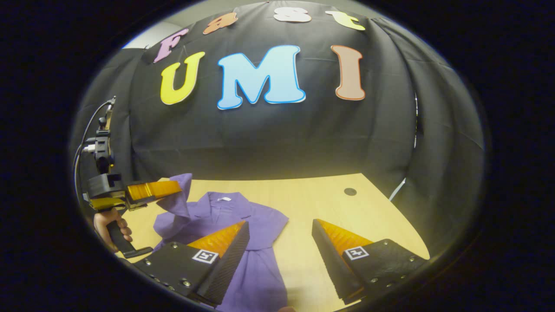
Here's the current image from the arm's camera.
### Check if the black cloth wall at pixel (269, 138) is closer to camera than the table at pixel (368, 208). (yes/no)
no

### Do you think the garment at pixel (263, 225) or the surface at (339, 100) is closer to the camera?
the garment at pixel (263, 225)

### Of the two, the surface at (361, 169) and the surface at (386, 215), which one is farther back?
the surface at (361, 169)

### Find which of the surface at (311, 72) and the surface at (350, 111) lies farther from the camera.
the surface at (350, 111)

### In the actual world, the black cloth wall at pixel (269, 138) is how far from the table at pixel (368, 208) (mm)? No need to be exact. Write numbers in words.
four hundred sixty-seven millimetres

